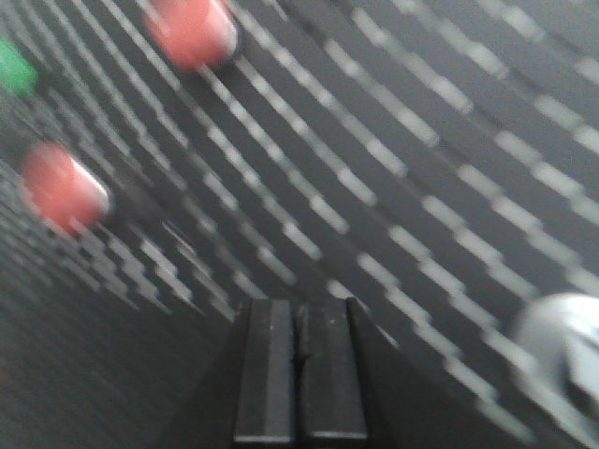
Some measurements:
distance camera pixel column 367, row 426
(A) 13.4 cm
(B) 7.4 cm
(B) 7.4 cm
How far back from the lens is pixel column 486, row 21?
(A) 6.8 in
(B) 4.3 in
(A) 6.8 in
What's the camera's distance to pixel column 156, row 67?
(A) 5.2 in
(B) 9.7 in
(B) 9.7 in
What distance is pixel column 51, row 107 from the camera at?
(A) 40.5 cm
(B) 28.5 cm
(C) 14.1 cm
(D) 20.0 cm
(B) 28.5 cm
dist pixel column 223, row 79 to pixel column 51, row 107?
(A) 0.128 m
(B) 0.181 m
(A) 0.128 m
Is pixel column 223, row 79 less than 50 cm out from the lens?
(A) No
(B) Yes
(B) Yes
